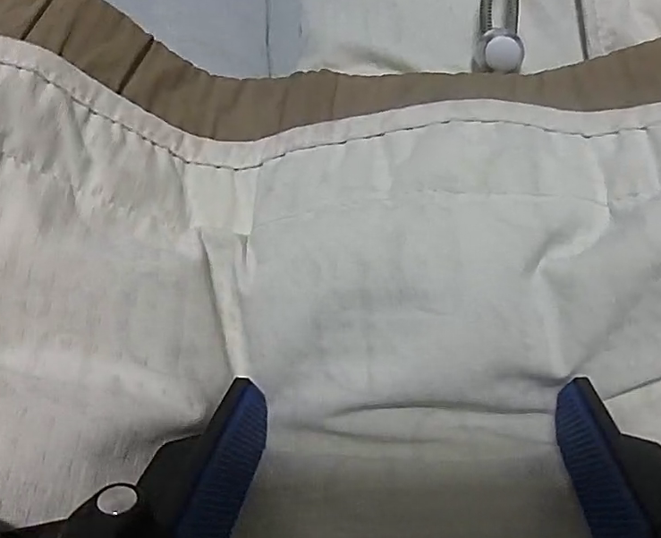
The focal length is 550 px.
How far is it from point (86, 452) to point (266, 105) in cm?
10.2

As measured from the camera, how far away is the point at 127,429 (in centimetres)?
11.0

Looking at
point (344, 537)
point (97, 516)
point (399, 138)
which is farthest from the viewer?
point (399, 138)

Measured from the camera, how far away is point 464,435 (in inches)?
4.50

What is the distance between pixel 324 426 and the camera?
0.121 meters

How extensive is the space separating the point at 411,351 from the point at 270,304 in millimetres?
34

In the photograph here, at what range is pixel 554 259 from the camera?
0.114m

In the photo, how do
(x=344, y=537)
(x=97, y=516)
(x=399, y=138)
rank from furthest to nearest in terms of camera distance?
1. (x=399, y=138)
2. (x=344, y=537)
3. (x=97, y=516)

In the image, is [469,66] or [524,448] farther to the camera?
[469,66]

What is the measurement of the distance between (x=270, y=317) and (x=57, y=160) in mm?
67

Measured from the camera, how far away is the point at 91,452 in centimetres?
10.5

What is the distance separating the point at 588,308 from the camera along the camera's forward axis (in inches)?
4.39

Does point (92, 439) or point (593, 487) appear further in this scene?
point (92, 439)

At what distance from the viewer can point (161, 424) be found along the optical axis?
113 mm

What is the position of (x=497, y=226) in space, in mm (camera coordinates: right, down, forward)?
(37, -9, 118)

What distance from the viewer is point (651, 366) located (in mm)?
110

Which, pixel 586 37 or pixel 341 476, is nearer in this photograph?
pixel 341 476

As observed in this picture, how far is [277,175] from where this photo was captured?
0.139 m

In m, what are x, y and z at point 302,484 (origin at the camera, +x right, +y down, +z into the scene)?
(-0.007, 0.046, 0.112)

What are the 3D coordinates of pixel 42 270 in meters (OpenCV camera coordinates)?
(-0.068, 0.001, 0.116)

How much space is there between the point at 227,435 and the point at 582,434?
0.219 ft

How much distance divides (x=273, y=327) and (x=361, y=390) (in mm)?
25

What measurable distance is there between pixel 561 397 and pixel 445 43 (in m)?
0.119
